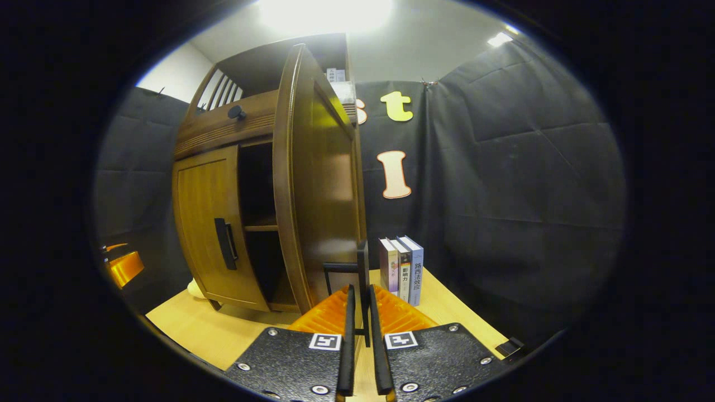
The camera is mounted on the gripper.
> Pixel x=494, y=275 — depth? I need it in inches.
20.8
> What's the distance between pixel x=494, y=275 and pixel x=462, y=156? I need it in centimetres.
63.0
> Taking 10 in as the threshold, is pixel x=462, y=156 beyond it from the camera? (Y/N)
Y
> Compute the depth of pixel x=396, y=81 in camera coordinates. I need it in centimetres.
101.9
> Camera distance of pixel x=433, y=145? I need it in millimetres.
968
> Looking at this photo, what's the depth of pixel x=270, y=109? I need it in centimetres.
33.4
